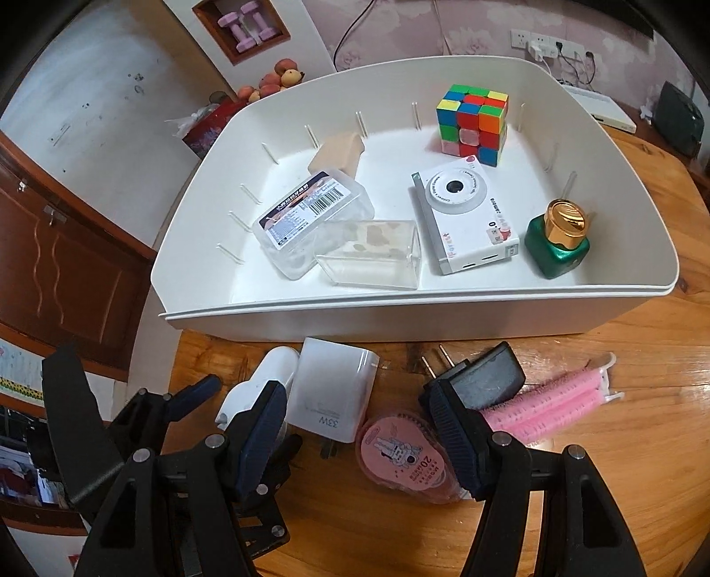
**Give me the depth of pixel (213, 171). Round it.**
approximately 20 centimetres

**Pixel (470, 94) closer than pixel (372, 519)? Write 1 for yes and 0 for no.**
0

**How far is pixel (312, 242) from where the picture was taken? Round it.**
approximately 19 centimetres

**Is distance camera to pixel (407, 499) smaller than 7.5 centimetres? Write 1 for yes and 0 for no.**
0

